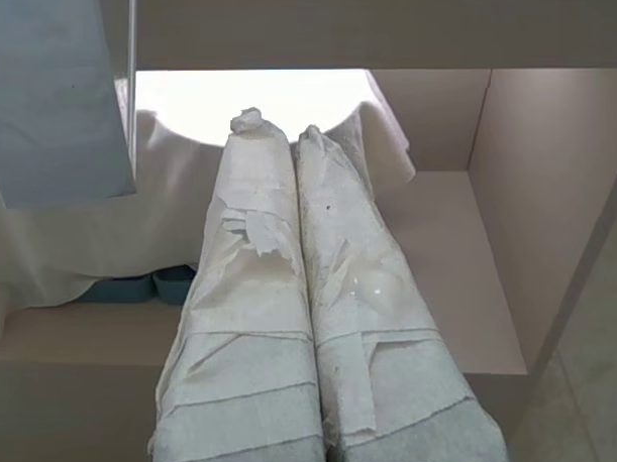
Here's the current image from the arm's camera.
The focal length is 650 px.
The surface at (444,100): how much farther than the surface at (538,9) in centimeters? A rough figure will do.
Answer:
47
Does the surface at (607,314) appear closer to the camera than the surface at (140,270) in this picture? Return a boolean.
Answer:
False
How much more distant than the surface at (451,52) is the surface at (612,279) in centimeters? A rough figure will do.
Answer:
95
Please report the distance between the lens and the surface at (587,49). Use centimeters. A rough figure will do.
Answer:
47
What is the Euclidean distance between the surface at (444,100) and the surface at (140,270) in centimeters? A rough figure will do.
Answer:
47
